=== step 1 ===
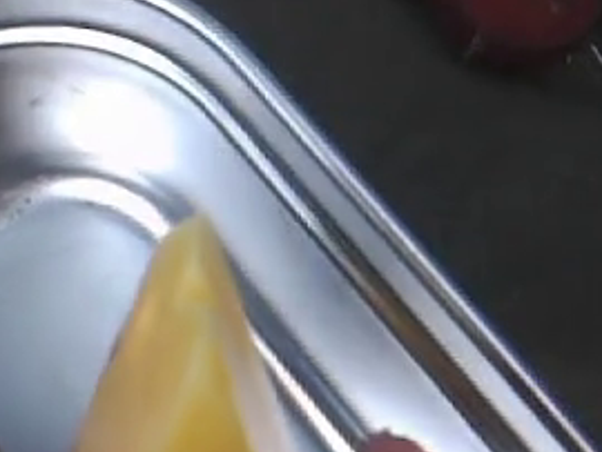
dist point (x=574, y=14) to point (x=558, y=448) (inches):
4
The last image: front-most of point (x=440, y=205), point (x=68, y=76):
point (x=68, y=76)
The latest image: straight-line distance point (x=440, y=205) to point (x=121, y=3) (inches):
3
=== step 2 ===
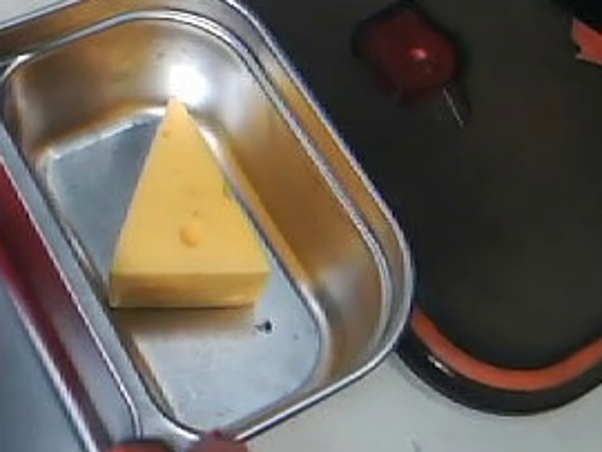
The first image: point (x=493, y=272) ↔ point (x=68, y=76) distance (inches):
3
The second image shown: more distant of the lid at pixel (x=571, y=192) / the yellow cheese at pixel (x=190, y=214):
lid
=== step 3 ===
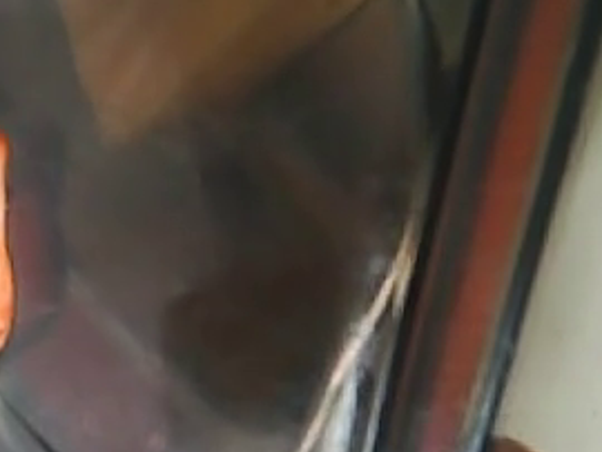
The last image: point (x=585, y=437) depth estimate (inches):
7
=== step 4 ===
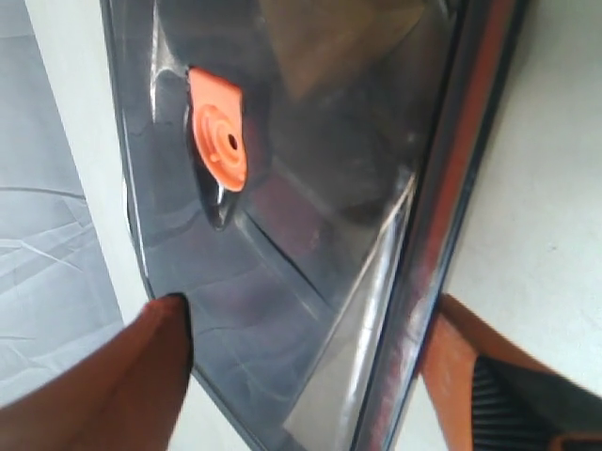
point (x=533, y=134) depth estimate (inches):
6
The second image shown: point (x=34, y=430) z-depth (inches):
13
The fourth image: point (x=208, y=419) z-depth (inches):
18
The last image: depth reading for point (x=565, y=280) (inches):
6
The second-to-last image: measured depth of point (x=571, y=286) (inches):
7
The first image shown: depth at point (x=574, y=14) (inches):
9
